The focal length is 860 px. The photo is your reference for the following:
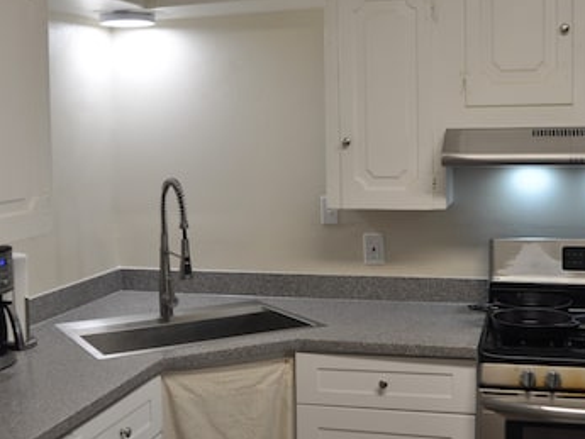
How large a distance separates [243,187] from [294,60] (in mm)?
540

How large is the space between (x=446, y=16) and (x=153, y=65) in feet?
4.03

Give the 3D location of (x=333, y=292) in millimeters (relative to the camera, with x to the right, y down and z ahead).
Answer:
(157, 281, 3330)

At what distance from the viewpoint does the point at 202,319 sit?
310cm

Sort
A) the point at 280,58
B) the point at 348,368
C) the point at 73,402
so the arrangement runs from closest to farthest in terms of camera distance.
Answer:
the point at 73,402
the point at 348,368
the point at 280,58

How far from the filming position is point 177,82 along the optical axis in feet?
11.3

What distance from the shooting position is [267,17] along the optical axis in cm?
330

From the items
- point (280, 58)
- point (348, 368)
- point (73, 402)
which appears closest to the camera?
point (73, 402)

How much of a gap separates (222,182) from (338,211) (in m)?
0.49

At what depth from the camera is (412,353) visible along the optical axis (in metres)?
2.66

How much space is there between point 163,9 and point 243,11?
0.32 m

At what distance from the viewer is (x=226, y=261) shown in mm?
3458

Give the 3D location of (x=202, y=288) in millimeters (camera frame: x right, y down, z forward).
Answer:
(-362, 279, 3463)

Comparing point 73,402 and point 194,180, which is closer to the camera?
point 73,402

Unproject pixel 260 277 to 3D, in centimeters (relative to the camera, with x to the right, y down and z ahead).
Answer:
(-13, 23, 341)

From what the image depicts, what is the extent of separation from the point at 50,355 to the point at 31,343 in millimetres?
110

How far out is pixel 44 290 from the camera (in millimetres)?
3037

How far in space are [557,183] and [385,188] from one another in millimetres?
636

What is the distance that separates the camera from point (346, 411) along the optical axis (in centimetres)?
277

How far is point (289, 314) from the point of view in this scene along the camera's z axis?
3.09 metres

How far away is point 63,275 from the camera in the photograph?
316 cm

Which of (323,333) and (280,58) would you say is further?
(280,58)
